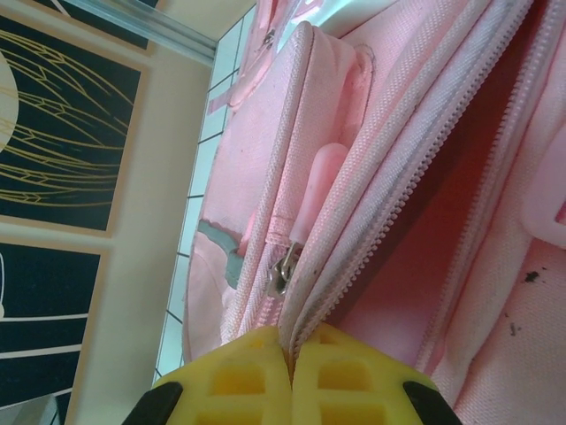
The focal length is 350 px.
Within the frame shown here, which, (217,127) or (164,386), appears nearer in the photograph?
(164,386)

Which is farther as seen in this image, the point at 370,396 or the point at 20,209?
the point at 20,209

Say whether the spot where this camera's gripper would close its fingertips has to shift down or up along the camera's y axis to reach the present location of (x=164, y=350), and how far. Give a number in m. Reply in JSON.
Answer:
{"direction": "down", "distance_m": 0.188}

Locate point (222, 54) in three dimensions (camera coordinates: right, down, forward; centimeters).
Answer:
(-10.7, -28.6, 61.5)

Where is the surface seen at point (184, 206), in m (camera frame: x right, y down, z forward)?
(-0.192, -0.019, 0.682)

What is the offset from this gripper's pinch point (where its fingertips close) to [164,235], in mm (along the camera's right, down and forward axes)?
(-230, 4, 582)

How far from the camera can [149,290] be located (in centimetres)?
65.9

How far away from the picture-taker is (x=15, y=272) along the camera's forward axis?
55.2 cm

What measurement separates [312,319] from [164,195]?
0.643m

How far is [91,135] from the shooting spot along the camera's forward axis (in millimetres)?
611

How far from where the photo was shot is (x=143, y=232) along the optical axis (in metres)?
0.656

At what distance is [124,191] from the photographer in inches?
25.20

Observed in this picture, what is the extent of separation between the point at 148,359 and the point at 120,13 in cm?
63.4

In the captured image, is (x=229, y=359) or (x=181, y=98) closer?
(x=229, y=359)

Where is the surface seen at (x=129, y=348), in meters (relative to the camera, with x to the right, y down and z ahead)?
(-0.283, 0.244, 0.641)

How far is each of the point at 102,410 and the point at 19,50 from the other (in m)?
0.623

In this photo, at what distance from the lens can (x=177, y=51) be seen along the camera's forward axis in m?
0.691

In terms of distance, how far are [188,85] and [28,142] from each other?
301 mm

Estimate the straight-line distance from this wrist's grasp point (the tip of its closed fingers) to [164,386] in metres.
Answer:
0.039

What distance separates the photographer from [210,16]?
0.615m

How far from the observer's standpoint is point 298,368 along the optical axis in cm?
6.7

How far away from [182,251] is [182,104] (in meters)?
0.302

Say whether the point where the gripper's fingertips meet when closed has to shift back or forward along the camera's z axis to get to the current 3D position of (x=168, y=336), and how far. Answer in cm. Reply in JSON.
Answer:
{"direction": "forward", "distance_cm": 48.0}

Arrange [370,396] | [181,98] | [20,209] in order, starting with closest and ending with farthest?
[370,396] → [20,209] → [181,98]

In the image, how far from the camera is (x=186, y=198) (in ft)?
2.162

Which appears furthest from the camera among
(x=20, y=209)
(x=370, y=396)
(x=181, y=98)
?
(x=181, y=98)

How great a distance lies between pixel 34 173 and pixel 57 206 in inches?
2.48
